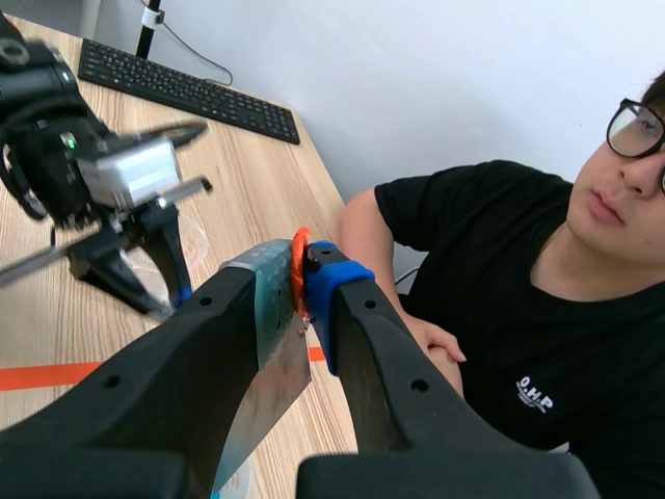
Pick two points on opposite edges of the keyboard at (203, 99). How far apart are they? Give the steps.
True size ≈ 41.1 cm
Endpoints: (80, 58), (296, 130)
Size in the image = √((296 − 80)² + (130 − 58)²) = 228 px
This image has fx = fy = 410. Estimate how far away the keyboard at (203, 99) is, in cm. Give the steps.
Distance = focal length × true size / size in the image = 410 × 41.1 / 228 = 73.9 cm
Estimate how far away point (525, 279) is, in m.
0.57
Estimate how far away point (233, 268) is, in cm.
10.3
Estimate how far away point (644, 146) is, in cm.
38.0
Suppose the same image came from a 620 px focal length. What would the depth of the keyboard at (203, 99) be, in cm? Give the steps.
Distance = focal length × true size / size in the image = 620 × 41.1 / 228 = 111.8 cm
